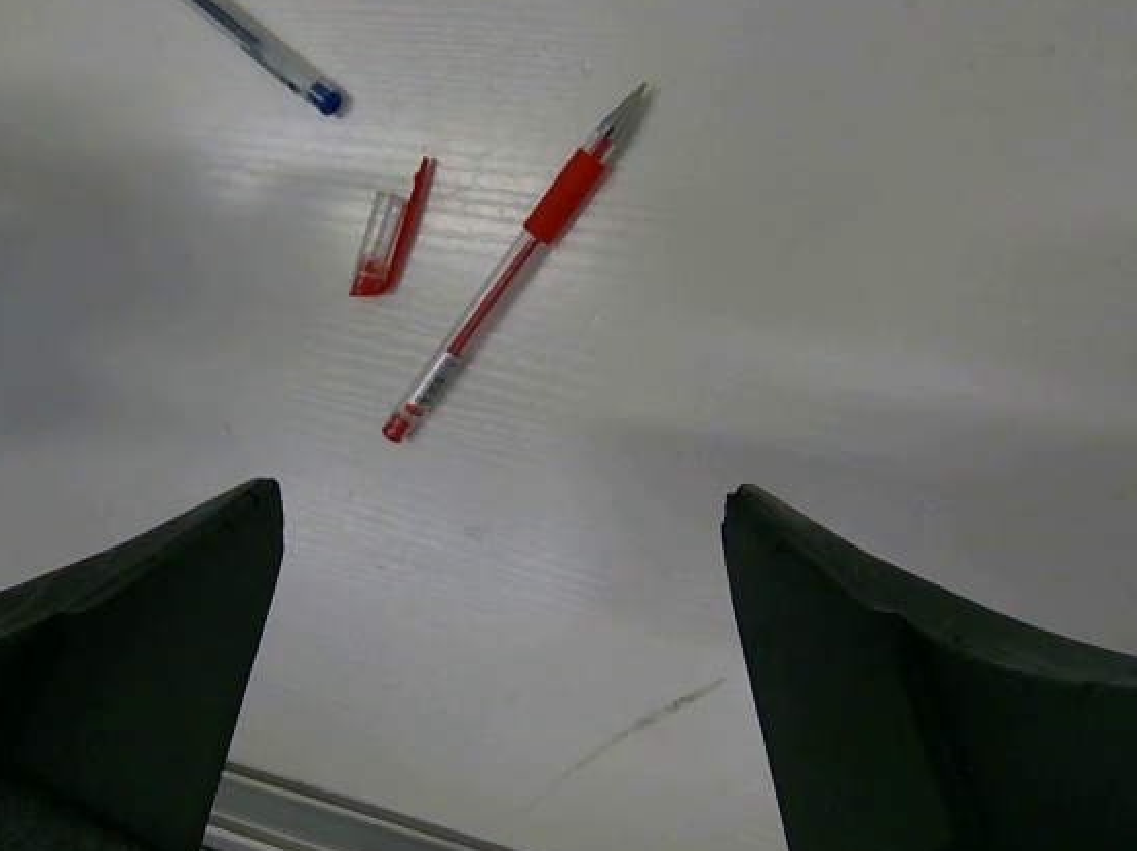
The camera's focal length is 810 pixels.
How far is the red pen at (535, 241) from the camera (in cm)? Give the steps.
Real size: about 13.7 cm
Edge pixels: (393, 442), (646, 86)
Size in the image = sqrt((646 - 393)^2 + (442 - 86)^2) = 437 px
Distance from the camera = focal length * real size / size in the image = 810 * 13.7 / 437 = 25.4 cm
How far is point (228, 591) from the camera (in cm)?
12.3
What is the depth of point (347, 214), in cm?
26.7
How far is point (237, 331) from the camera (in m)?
0.285
